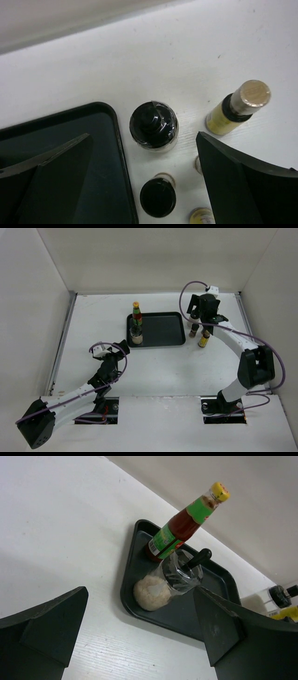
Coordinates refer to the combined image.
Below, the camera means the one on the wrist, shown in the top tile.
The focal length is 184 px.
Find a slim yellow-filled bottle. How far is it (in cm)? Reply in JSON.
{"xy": [235, 109], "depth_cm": 19.5}
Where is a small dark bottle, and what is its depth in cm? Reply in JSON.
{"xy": [158, 198], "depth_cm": 20.2}
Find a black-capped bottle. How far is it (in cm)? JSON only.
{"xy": [153, 126], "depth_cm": 19.7}
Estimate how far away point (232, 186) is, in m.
0.09
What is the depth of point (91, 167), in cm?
32.6
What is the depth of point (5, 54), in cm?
41.4
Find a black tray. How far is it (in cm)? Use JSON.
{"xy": [46, 131], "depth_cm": 35.5}
